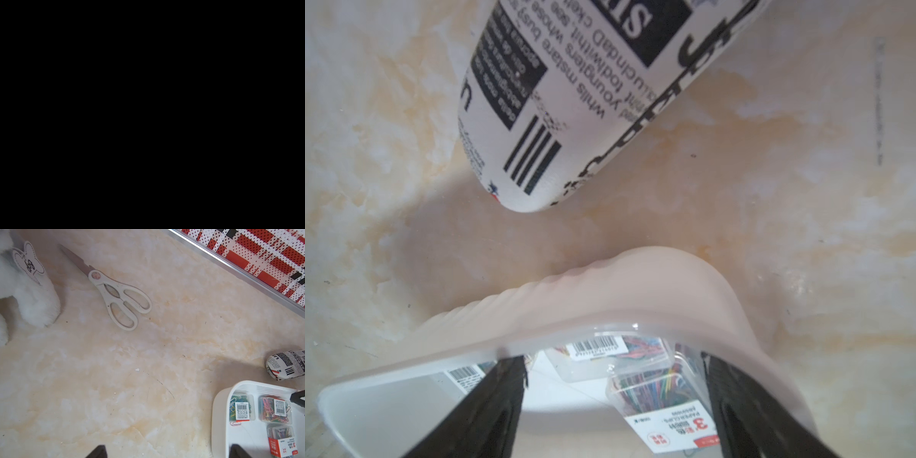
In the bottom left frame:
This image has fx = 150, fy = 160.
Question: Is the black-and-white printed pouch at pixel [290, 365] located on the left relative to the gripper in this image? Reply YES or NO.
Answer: NO.

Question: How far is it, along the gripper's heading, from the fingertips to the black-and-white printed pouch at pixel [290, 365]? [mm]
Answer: 258

